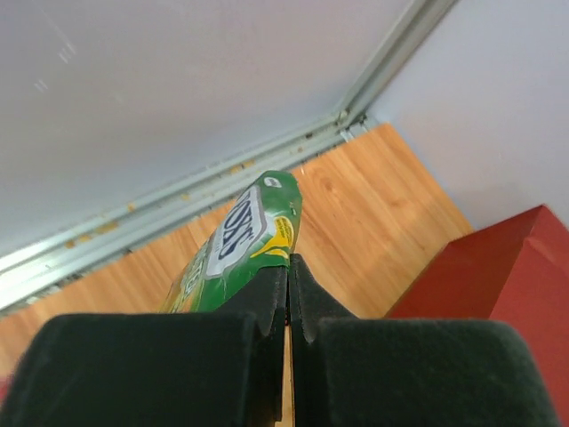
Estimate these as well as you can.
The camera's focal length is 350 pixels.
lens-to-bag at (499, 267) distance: 27 cm.
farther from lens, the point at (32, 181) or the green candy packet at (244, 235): The point at (32, 181).
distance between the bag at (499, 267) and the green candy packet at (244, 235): 23 cm.
